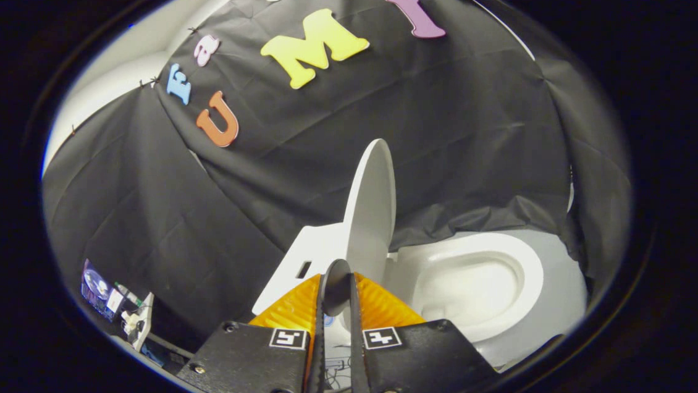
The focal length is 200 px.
Q1. Tell me the distance from the camera to pixel (461, 242). Give it in m.
A1. 0.474 meters

Q2. Find the depth of pixel (193, 203). Give it in m.
A2. 1.022 meters

Q3. How far into the scene is pixel (313, 204), counting from the camera? Give it in m.
A3. 1.234 meters

Q4. Range to pixel (188, 120)? Give it in m.
A4. 0.958 meters

Q5. How far from the camera would you say pixel (194, 122) is? Give it in m.
A5. 0.981 meters

Q6. Range to pixel (204, 131)? Give it in m.
A6. 1.035 meters

Q7. Estimate, in the real 3D scene, the distance from pixel (204, 131) to pixel (194, 122). Give it in m.
A7. 0.130 meters

